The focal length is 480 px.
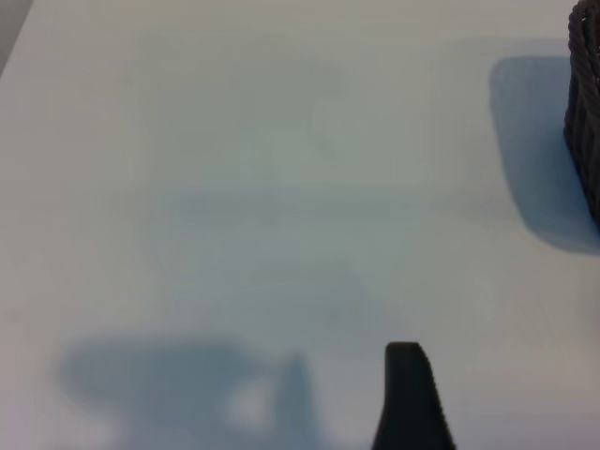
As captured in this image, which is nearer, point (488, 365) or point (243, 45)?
point (488, 365)

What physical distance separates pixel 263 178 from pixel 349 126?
0.251 feet

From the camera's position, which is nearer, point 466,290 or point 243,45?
point 466,290

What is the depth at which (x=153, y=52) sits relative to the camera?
38.6cm

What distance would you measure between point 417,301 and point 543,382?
0.076m

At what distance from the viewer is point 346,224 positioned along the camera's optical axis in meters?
0.309

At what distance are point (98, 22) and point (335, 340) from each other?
0.325m

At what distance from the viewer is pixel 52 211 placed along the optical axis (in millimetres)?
308

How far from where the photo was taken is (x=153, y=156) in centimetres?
33.3

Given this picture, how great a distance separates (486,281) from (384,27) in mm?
235

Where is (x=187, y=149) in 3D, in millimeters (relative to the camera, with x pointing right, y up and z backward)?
(-82, 44, -337)

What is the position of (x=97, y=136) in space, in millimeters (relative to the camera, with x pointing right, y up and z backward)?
(-145, 53, -341)

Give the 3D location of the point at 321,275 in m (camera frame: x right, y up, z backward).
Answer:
(0.009, -0.038, -0.290)

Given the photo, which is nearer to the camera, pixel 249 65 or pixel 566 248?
pixel 566 248

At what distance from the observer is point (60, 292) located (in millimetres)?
280

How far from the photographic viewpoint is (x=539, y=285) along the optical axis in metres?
0.291

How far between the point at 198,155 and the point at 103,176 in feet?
0.207

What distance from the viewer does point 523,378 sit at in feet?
0.861

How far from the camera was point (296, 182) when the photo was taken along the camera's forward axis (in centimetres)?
32.5

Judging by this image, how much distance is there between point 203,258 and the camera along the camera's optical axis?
0.294 m

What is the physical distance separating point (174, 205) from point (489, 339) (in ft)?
0.676
